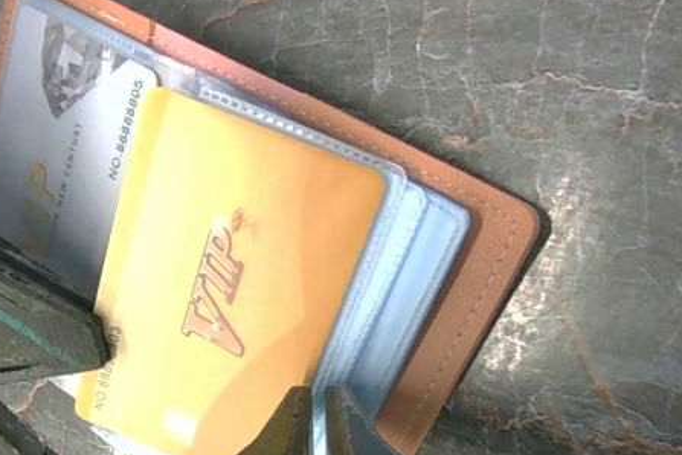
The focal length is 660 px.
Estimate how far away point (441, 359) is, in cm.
14.0
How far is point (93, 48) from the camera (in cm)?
16.3
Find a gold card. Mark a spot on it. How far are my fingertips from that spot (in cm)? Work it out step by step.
Where the fingertips would meet: pixel (321, 400), depth: about 14.9 cm
Gold card: pixel (246, 206), depth: about 14.1 cm
Forward = object depth - fingertip depth = 14.1 - 14.9 = -0.8 cm
Right of the fingertips: about -1.6 cm
Down from the fingertips: about -4.2 cm
Total distance = sqrt(forward^2 + right^2 + down^2) = sqrt((-0.8)^2 + (-1.6)^2 + (-4.2)^2) = 4.6 cm
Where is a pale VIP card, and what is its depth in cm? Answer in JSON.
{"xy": [70, 92], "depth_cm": 16.8}
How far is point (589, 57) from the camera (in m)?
0.121
